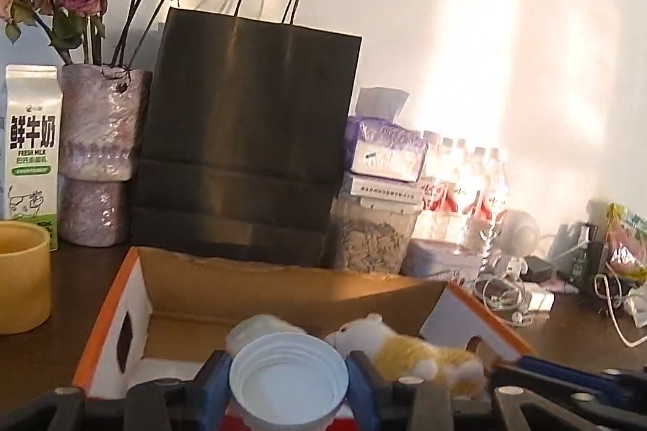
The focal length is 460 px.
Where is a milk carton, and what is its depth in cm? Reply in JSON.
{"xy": [29, 147], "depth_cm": 47.6}
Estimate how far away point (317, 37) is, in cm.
53.8
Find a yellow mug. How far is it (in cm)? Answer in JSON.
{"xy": [2, 288], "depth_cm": 32.8}
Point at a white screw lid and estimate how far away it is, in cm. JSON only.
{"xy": [288, 388], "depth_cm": 12.9}
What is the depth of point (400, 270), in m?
0.666
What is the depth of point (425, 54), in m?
0.666
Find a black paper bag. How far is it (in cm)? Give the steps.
Location: (248, 134)
Edge pixels: (143, 123), (344, 156)
Apparent span = √((344 - 143)² + (156 - 123)²) = 204 px
Physical span ≈ 26.0 cm
Depth = focal length · physical span / apparent span = 460 · 26.0 / 204 = 58.6 cm
